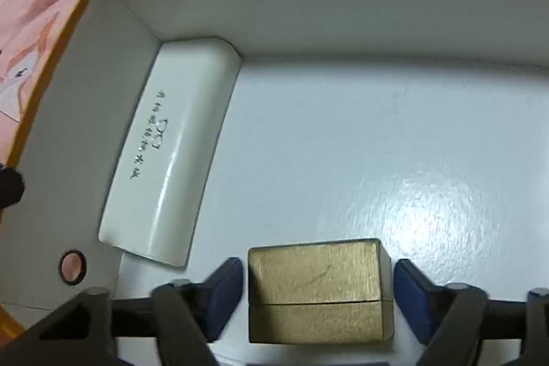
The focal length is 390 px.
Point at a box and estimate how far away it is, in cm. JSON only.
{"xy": [326, 292], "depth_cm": 13.3}
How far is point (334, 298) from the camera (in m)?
0.132
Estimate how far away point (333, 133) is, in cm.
24.1
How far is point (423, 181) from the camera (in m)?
0.217
